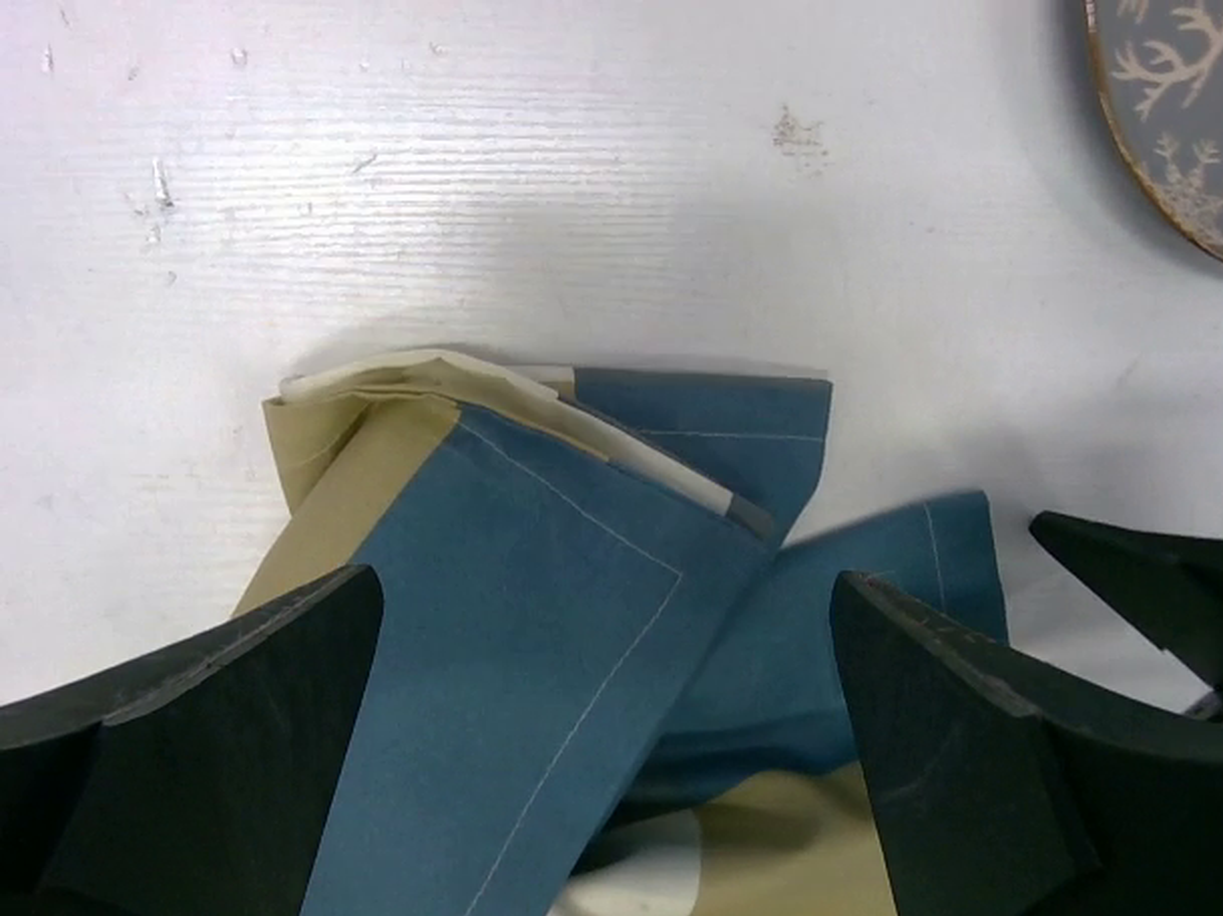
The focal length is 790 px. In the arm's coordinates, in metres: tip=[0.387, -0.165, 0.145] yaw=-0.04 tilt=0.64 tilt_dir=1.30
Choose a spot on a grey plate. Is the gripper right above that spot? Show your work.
Grey plate: pixel (1189, 71)
Going straight down, the gripper lands at: (565, 470)
Error right in the picture ≈ 0.199 m
Error up in the picture ≈ 0.122 m
Picture right, in the arm's axes = (cos(yaw), sin(yaw)) = (cos(-0.04), sin(-0.04)) = (0.999, -0.040)
Picture up, in the arm's axes = (-sin(yaw), cos(yaw)) = (0.040, 0.999)
Move = error right × picture right + error up × picture up = 0.199 × (0.999, -0.040) + 0.122 × (0.040, 0.999) = (0.204, 0.114) m
Goal = tip + move = (0.387, -0.165) + (0.204, 0.114) = (0.591, -0.051) m
Length of the move = √(0.204² + 0.114²) = 0.234 m
Lined up (within 0.02 m)? 0.234 ≥ 0.02, so no
